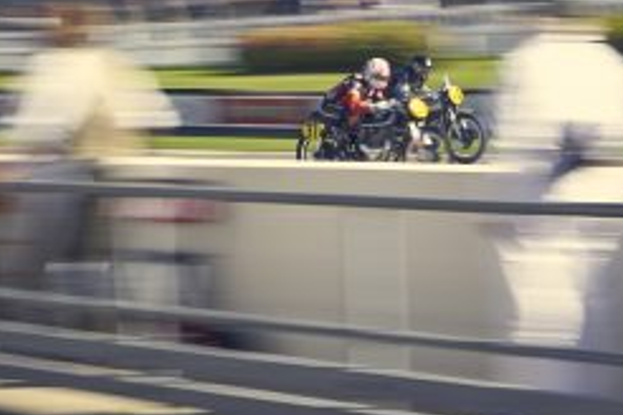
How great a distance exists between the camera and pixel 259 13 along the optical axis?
1557 inches

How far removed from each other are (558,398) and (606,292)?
430 millimetres

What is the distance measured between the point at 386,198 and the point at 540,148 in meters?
0.63

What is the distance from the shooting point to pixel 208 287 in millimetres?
6196

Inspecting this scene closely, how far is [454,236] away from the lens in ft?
17.5

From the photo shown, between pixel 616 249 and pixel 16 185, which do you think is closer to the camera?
pixel 616 249

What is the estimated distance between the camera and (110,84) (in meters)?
6.67

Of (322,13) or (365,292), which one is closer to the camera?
(365,292)

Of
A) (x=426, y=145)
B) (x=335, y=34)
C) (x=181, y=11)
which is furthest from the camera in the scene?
(x=181, y=11)

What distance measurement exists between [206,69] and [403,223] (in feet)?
78.3

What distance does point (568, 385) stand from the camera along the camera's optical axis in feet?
16.5

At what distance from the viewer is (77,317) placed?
649cm

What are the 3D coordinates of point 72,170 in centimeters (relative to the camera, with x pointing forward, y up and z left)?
(662, 17, 109)

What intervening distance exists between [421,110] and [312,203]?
10031 mm

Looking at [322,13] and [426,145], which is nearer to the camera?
[426,145]

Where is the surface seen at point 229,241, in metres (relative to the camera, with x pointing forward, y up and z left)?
(6.15, -0.14, 0.35)

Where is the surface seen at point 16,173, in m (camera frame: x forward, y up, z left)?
(6.80, 0.16, 1.38)

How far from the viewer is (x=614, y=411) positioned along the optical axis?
4.78 metres

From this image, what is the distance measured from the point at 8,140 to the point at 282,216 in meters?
1.75

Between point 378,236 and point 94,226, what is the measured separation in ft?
4.82

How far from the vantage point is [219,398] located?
5.82 metres

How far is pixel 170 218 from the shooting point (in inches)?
244

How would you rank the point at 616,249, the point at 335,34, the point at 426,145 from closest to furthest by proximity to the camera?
the point at 616,249, the point at 426,145, the point at 335,34
